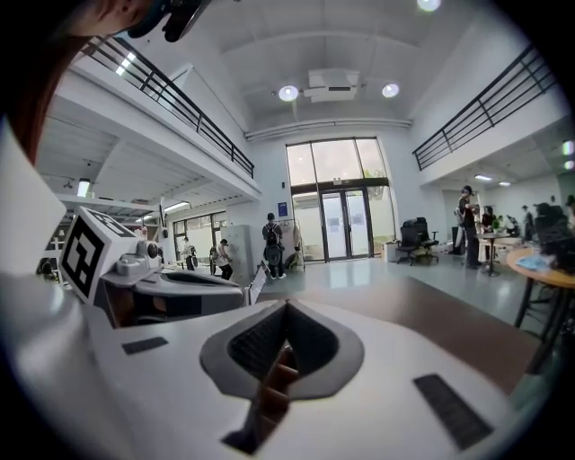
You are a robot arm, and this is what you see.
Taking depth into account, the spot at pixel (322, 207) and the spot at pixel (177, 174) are 12 feet apart.
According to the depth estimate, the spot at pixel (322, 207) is 13 feet from the camera.
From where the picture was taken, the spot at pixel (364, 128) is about 12 feet away.
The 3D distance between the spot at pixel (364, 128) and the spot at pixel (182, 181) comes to 18 feet.
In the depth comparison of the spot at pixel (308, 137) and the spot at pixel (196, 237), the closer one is the spot at pixel (308, 137).
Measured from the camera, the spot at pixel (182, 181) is 8 feet away.
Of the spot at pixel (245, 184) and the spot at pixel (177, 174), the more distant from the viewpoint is the spot at pixel (245, 184).
